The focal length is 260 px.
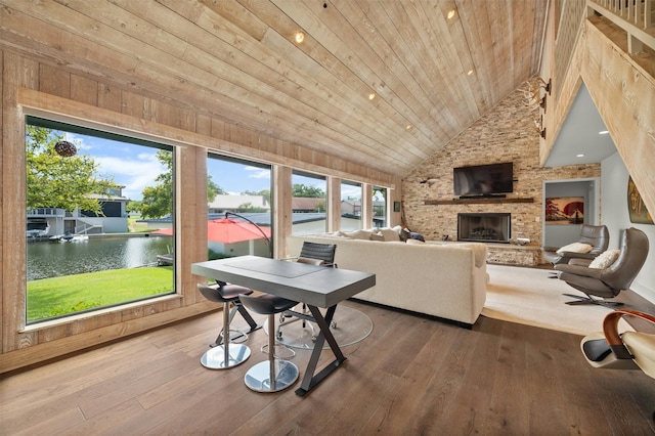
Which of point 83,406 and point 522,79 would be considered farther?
point 522,79

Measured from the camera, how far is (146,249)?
3.26 meters

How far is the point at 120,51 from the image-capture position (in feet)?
7.54

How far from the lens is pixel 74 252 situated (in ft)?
8.98

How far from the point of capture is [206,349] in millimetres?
2545

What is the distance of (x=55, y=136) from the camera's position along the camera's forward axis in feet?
8.32

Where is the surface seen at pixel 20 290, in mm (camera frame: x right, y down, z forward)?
(-2593, 610, 2229)

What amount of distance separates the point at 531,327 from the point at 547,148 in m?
3.31

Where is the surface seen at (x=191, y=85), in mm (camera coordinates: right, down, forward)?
(-1474, -1441, 2863)

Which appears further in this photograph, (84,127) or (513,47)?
(513,47)

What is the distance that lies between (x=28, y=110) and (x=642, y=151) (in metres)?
4.16

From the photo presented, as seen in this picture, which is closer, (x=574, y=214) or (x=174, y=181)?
(x=174, y=181)

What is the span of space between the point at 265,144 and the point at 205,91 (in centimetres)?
132

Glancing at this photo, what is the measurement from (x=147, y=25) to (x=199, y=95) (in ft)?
2.80

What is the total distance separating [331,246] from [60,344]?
273 cm

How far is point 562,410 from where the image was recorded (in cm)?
172

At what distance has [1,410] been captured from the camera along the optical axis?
1.74 m

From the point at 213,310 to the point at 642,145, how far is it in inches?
161

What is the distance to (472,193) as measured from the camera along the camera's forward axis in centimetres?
769

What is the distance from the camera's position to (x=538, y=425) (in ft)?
5.26

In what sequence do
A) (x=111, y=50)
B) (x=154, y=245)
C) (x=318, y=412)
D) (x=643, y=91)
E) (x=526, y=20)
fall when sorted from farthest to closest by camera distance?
(x=526, y=20) → (x=154, y=245) → (x=111, y=50) → (x=318, y=412) → (x=643, y=91)

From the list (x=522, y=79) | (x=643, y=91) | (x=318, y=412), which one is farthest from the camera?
(x=522, y=79)

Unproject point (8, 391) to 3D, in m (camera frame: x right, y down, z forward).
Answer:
(-2.34, 1.27, 1.93)
